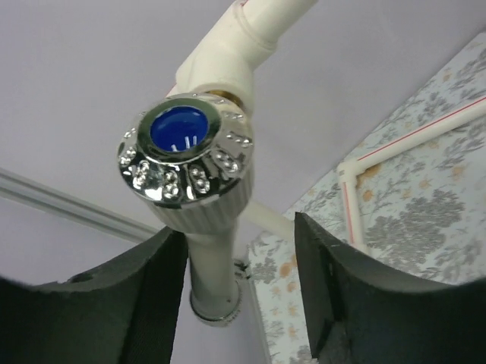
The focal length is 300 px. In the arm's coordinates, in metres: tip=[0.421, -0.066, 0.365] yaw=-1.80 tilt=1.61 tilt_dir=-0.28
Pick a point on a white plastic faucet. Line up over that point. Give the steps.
White plastic faucet: at (209, 227)
Going straight down, the gripper lands: right of the image
Error right in the image ~ 0.032 m, ignoring height (the point only appears left of the landing spot because of the viewpoint)
Error up in the image ~ -0.040 m
Image right, in the arm's axes = (cos(yaw), sin(yaw)) = (cos(-1.80), sin(-1.80)) = (-0.227, -0.974)
Image up, in the arm's axes = (-sin(yaw), cos(yaw)) = (0.974, -0.227)
Move = error right * image right + error up * image up = 0.032 * (-0.227, -0.974) + (-0.040) * (0.974, -0.227) = (-0.046, -0.022) m
New position = tip + move = (0.421, -0.066) + (-0.046, -0.022) = (0.375, -0.088) m
Length of the move = sqrt((-0.046)**2 + (-0.022)**2) = 0.051 m
Lined up already (within 0.02 m)? 0.051 >= 0.02, so no
